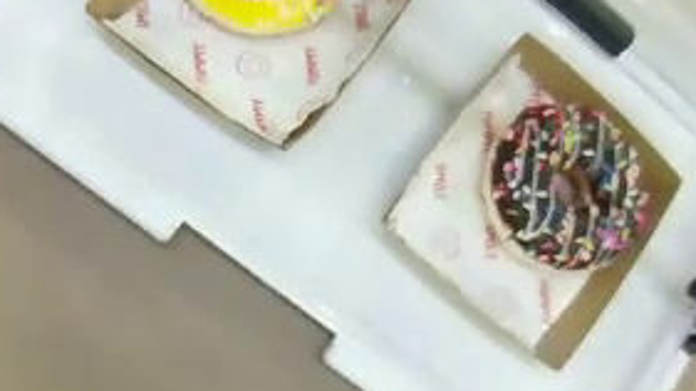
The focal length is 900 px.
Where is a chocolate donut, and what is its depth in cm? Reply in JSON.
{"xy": [568, 196], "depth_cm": 47.7}
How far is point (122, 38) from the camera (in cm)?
45.0
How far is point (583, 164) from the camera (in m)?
0.48
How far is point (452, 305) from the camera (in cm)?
49.1
